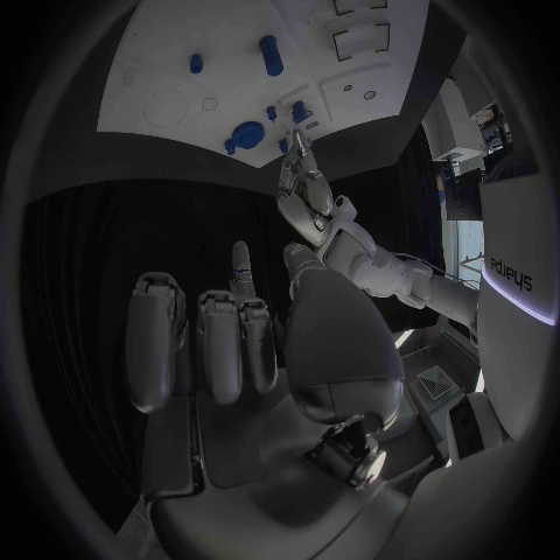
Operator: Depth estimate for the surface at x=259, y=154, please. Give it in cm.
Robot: Roughly 33.8 cm.
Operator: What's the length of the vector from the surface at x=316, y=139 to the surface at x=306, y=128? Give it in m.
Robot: I get 0.077 m.
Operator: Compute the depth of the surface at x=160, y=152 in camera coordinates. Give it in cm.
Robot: I'd say 20.3 cm.
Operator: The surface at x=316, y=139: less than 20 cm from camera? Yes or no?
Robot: no
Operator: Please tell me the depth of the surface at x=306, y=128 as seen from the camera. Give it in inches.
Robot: It's roughly 10.4 in from the lens.
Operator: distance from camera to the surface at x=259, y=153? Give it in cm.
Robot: 33.4 cm or so.
